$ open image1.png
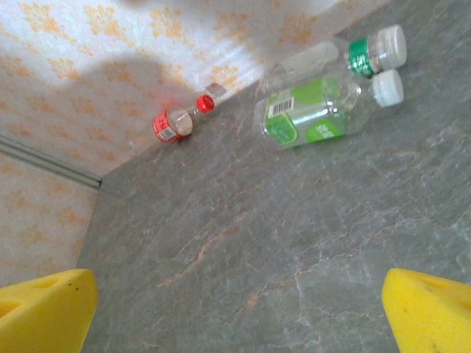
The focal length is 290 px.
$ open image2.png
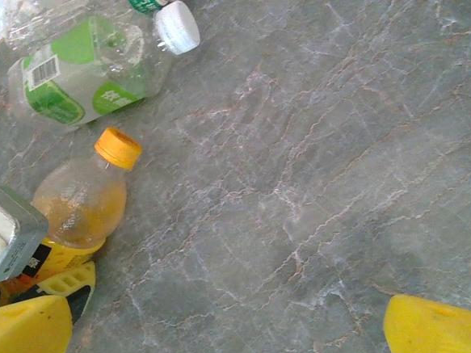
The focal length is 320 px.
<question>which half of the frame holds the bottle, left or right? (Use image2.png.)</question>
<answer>Left.</answer>
